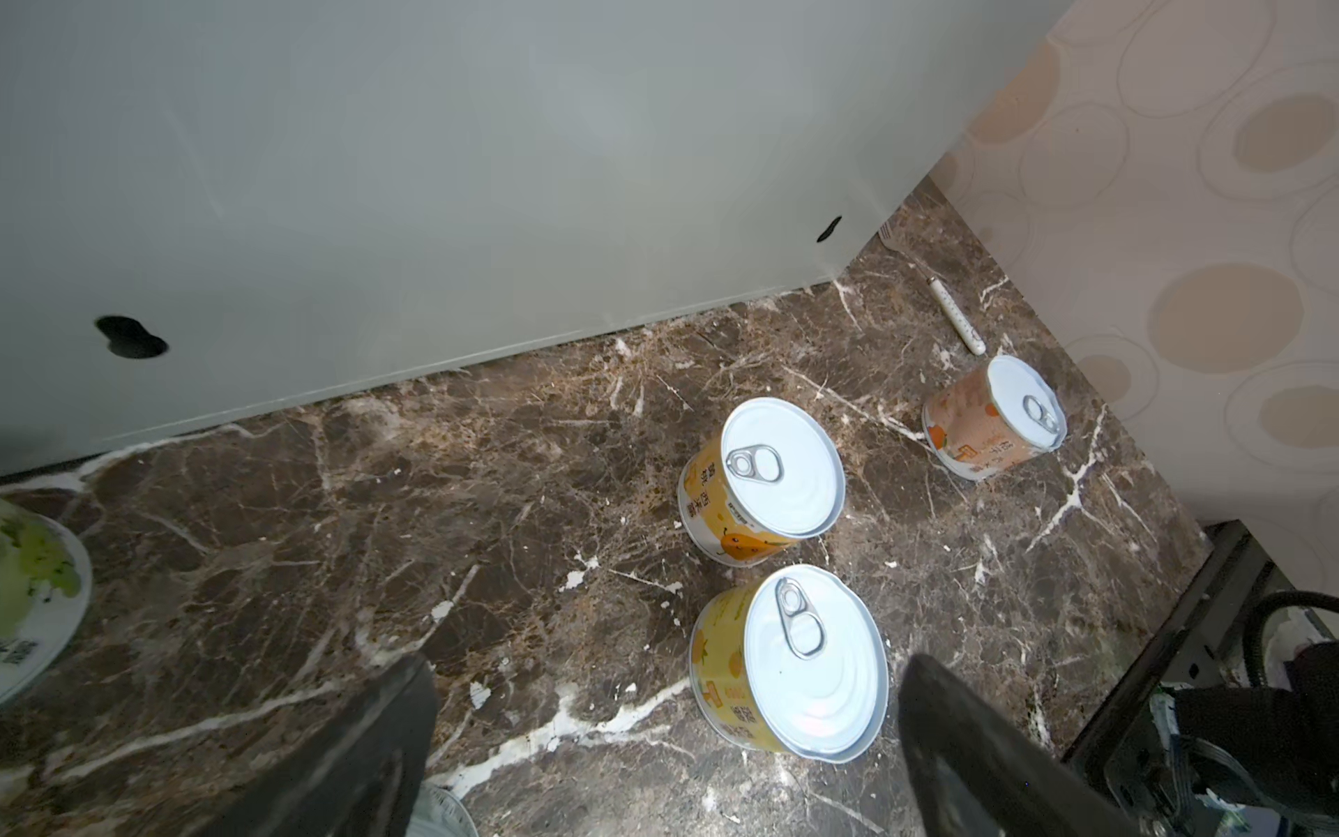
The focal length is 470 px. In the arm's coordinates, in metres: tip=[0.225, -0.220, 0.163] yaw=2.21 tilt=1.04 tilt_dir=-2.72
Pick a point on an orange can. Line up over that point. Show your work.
Orange can: at (992, 420)
Where the gripper would land: (545, 704)
Gap right in the picture ≈ 0.293 m
Gap up in the picture ≈ 0.165 m
Picture right, in the arm's axes = (cos(yaw), sin(yaw)) = (cos(2.21), sin(2.21)) = (-0.597, 0.803)
Picture up, in the arm's axes = (-sin(yaw), cos(yaw)) = (-0.803, -0.597)
Move = gap right * picture right + gap up * picture up = 0.293 * (-0.597, 0.803) + 0.165 * (-0.803, -0.597) = (-0.307, 0.137) m
New position = tip + move = (0.225, -0.220) + (-0.307, 0.137) = (-0.082, -0.083) m
Length of the move = sqrt((-0.307)^2 + 0.137^2) = 0.336 m
Lined up already (within 0.02 m)? 0.336 >= 0.02, so no
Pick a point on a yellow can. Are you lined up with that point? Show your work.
Yellow can: at (788, 667)
Where the gripper would land: (545, 704)
Gap right in the picture ≈ 0.093 m
Gap up in the picture ≈ 0.012 m
Picture right, in the arm's axes = (cos(yaw), sin(yaw)) = (cos(2.21), sin(2.21)) = (-0.597, 0.803)
Picture up, in the arm's axes = (-sin(yaw), cos(yaw)) = (-0.803, -0.597)
Move = gap right * picture right + gap up * picture up = 0.093 * (-0.597, 0.803) + 0.012 * (-0.803, -0.597) = (-0.065, 0.068) m
New position = tip + move = (0.225, -0.220) + (-0.065, 0.068) = (0.160, -0.152) m
Length of the move = sqrt((-0.065)^2 + 0.068^2) = 0.094 m
Lined up (within 0.02 m)? 0.094 >= 0.02, so no
